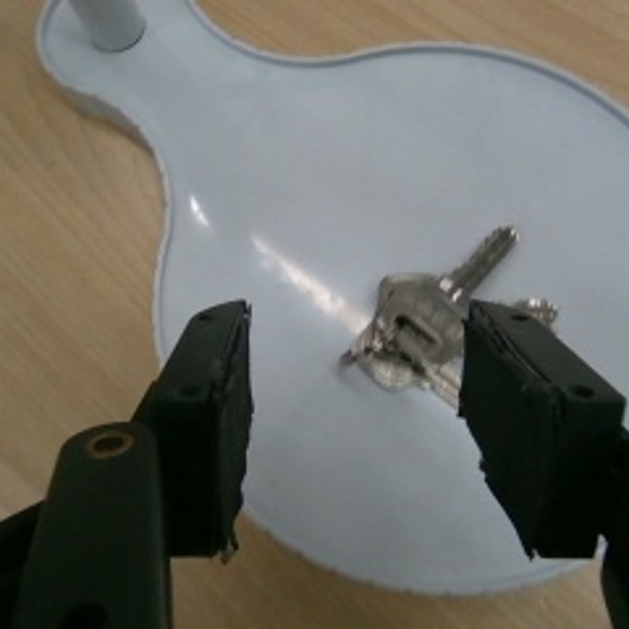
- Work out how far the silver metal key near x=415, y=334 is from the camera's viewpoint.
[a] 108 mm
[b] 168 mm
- b
